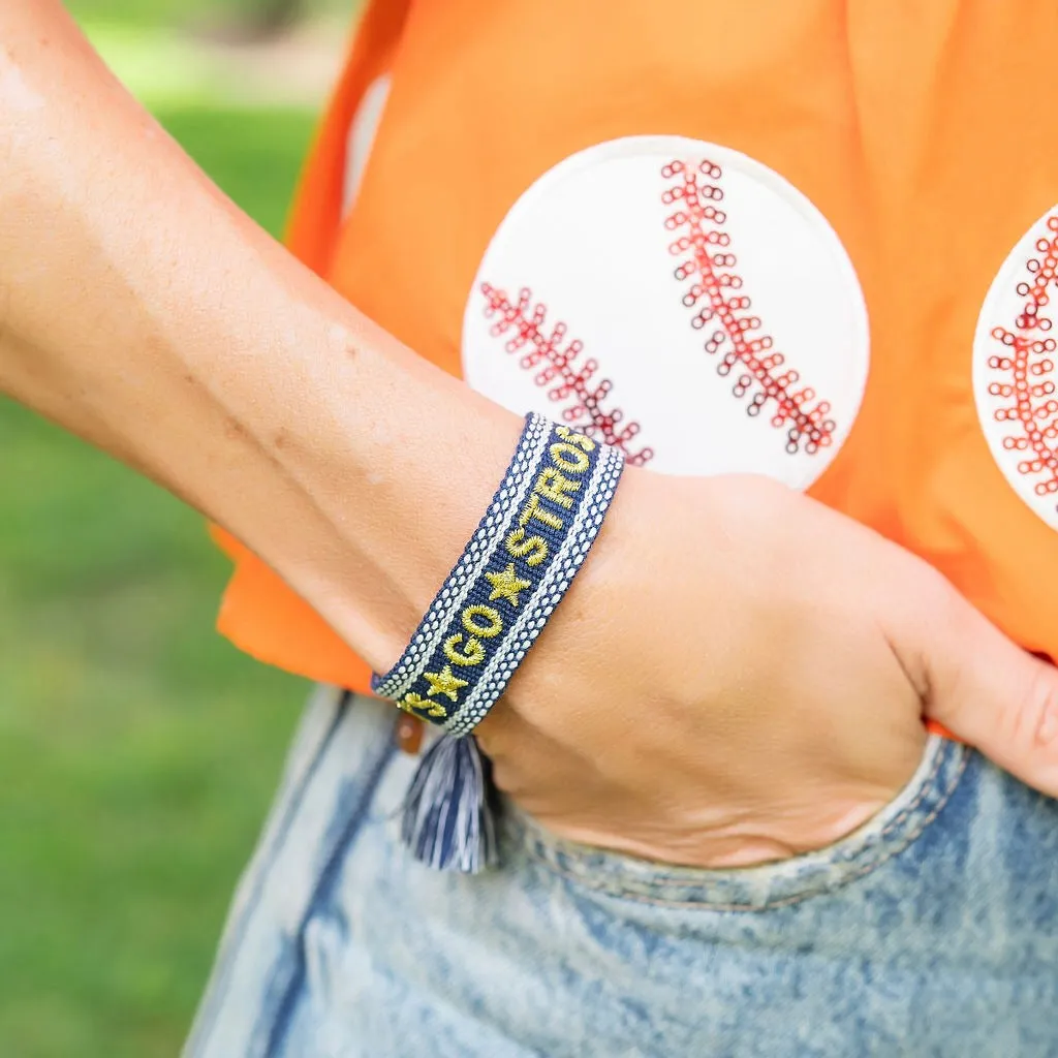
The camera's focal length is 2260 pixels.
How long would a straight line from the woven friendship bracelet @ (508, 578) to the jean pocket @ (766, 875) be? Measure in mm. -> 82
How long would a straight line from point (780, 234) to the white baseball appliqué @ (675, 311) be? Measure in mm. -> 24
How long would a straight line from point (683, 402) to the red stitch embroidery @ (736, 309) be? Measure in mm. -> 20
